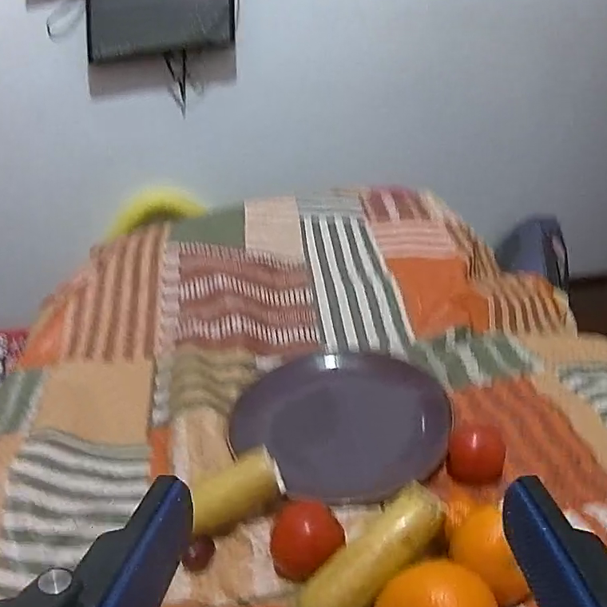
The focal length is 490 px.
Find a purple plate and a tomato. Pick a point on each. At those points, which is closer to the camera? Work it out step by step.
Purple plate: pixel (350, 427), depth ~ 41.9 cm
Tomato: pixel (474, 456), depth ~ 34.7 cm
Compare the depths: 34.7 < 41.9
Closer: tomato
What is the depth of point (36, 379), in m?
0.45
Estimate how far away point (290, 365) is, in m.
0.47
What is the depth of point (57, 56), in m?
0.97
